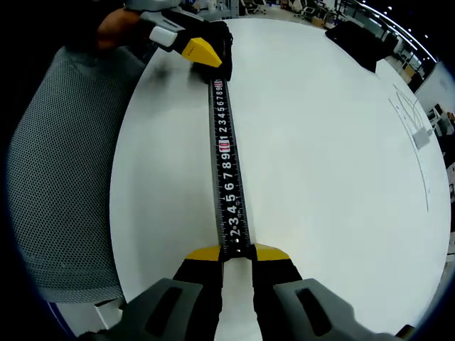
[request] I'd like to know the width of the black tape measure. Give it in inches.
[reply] 1.0 inches.
